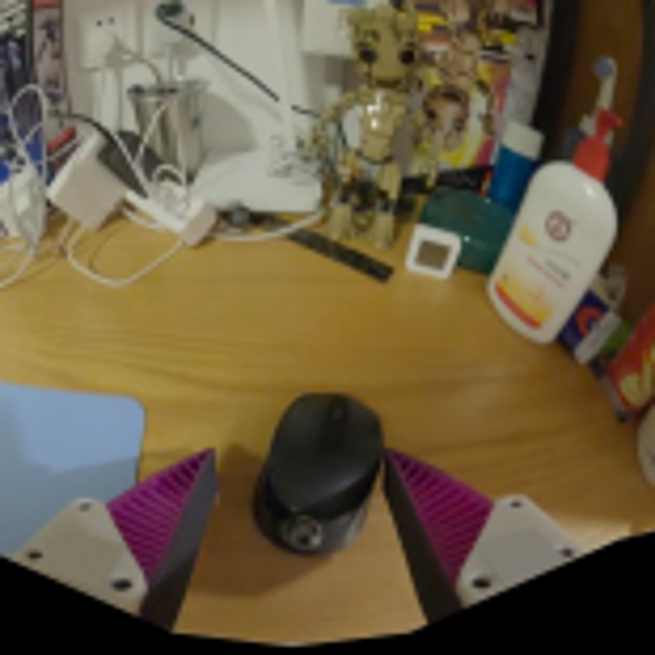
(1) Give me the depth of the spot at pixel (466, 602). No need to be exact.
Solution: 6 centimeters
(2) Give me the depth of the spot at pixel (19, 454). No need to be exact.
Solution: 17 centimeters
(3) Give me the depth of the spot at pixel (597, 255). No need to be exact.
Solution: 21 centimeters
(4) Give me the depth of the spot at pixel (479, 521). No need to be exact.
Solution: 10 centimeters
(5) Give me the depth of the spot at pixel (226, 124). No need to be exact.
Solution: 41 centimeters
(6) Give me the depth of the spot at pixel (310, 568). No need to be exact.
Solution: 17 centimeters
